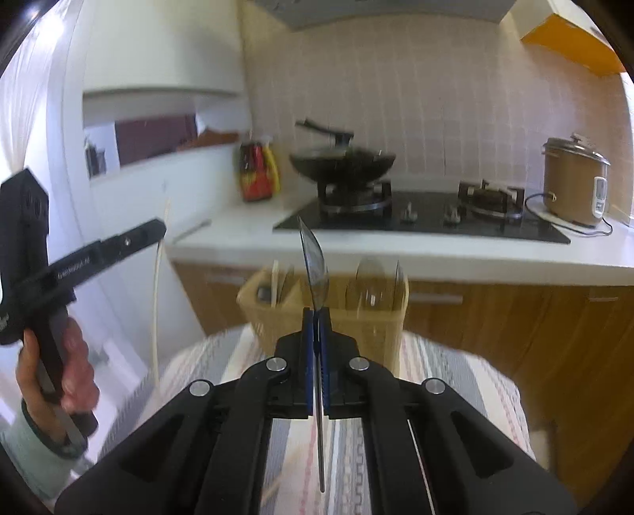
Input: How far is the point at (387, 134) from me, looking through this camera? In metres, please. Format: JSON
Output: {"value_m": 0.815}
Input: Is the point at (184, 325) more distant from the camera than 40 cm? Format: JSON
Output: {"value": true}
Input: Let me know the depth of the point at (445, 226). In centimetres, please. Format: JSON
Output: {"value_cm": 46.3}
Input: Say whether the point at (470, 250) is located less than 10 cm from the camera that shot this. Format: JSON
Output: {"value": false}
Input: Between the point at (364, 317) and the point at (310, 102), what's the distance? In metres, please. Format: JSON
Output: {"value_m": 0.938}
